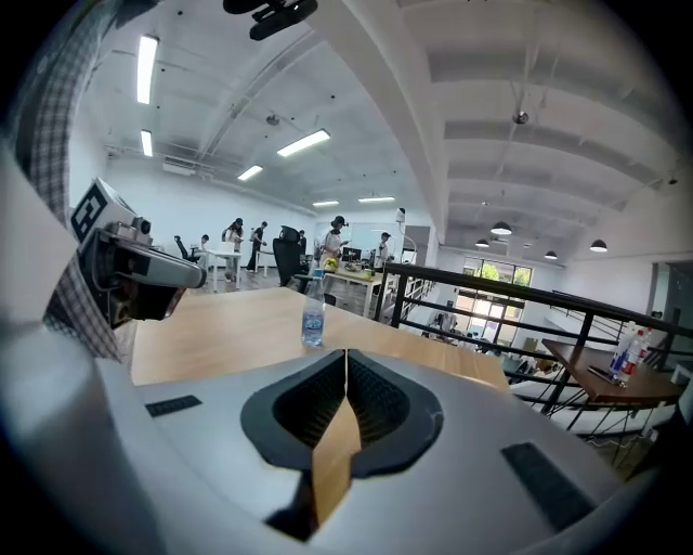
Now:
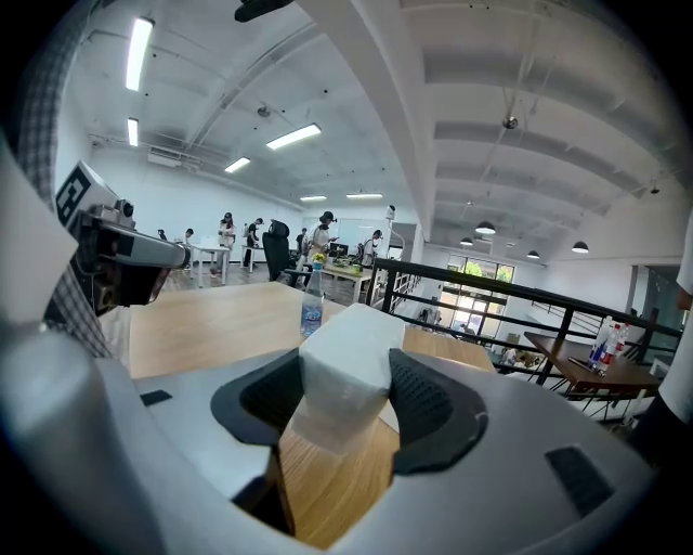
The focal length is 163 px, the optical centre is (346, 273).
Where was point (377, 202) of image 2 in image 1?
[389, 205]
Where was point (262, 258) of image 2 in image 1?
[273, 263]
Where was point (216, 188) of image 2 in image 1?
[230, 195]
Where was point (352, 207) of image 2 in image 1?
[364, 211]
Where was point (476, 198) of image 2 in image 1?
[491, 198]
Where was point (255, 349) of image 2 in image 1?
[255, 356]
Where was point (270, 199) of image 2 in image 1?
[283, 206]
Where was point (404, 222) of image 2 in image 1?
[418, 225]
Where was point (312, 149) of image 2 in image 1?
[323, 154]
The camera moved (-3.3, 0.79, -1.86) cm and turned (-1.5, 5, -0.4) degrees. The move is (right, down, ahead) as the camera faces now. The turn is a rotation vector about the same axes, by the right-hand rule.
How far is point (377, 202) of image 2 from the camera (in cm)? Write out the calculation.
In image 1: (389, 205)
Lens distortion: small
Corrected for the turn = (389, 205) rotated by (1.5, -5, 0.4) degrees = (375, 202)
Disparity in x = 375 - 377 = -2 px, too small to triangulate
Depth by eye ~ 560.0 cm
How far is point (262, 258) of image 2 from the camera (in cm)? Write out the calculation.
In image 1: (273, 263)
Lens distortion: small
Corrected for the turn = (273, 263) rotated by (1.5, -5, 0.4) degrees = (255, 258)
Disparity in x = 255 - 262 = -7 px, too small to triangulate
Depth by eye ~ 565.5 cm
